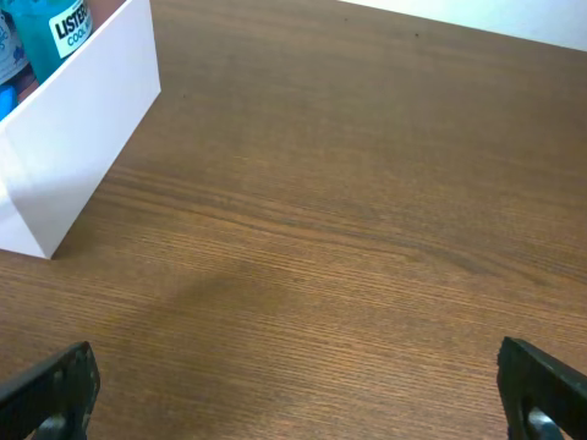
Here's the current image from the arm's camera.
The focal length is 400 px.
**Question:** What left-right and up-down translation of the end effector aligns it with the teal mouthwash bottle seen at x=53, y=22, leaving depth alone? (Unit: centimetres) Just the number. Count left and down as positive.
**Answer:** 14.0, -8.0

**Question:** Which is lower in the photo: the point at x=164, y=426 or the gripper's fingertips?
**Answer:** the point at x=164, y=426

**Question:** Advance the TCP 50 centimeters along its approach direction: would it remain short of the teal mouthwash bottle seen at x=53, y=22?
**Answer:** no

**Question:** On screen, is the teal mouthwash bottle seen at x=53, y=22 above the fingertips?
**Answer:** yes

